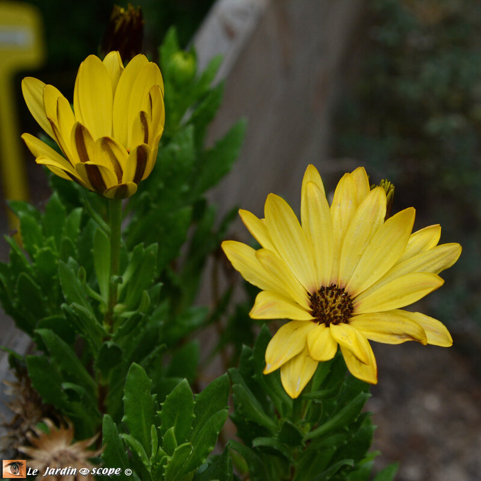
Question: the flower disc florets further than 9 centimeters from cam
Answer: yep

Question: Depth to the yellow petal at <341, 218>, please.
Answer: about 24.1 centimeters

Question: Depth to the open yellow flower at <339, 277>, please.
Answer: about 24.3 centimeters

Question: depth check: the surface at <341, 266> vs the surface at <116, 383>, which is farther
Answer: the surface at <116, 383>

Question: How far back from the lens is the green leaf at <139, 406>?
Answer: about 24.2 centimeters

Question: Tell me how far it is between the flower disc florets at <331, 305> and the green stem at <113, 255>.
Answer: about 6.5 centimeters

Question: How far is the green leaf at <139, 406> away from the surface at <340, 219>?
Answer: about 7.5 centimeters

